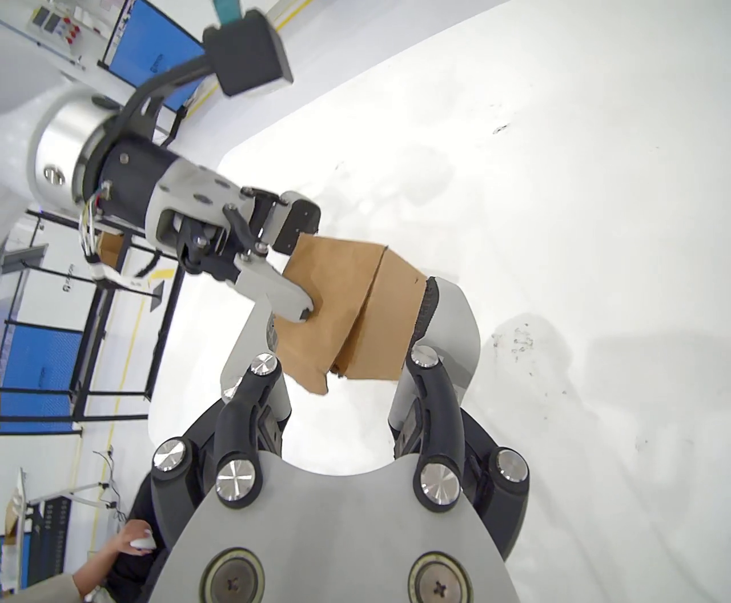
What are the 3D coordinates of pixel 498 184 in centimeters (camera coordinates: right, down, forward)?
(11.6, -8.5, 19.7)

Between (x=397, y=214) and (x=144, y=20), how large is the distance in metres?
3.591

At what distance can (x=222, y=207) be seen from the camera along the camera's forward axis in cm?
17.1

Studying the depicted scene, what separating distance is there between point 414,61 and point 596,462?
381mm

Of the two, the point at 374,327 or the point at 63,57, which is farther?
the point at 63,57

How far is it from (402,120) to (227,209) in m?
0.217

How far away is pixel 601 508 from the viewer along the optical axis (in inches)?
4.89

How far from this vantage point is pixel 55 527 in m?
2.131

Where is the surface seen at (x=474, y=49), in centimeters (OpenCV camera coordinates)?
(12.2, -23.2, 23.5)

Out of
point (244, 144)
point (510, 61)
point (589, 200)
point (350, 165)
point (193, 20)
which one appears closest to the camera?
point (589, 200)

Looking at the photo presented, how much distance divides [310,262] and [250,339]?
0.304 ft

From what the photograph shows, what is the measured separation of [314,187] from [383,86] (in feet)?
0.471

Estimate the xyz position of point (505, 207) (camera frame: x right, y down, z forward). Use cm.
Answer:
(11.7, -6.5, 19.1)

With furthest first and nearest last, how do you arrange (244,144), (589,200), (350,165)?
(244,144), (350,165), (589,200)

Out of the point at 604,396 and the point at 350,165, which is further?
the point at 350,165

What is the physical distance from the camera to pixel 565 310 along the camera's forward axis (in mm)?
155

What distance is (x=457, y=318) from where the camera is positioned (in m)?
0.093

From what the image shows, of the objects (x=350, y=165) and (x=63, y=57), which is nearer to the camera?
(x=350, y=165)

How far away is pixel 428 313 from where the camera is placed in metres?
0.097

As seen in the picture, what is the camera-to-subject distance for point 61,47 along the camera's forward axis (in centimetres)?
235.5

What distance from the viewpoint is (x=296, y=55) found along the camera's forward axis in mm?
2011

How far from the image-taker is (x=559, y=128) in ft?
0.576

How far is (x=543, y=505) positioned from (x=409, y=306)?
13.5 centimetres
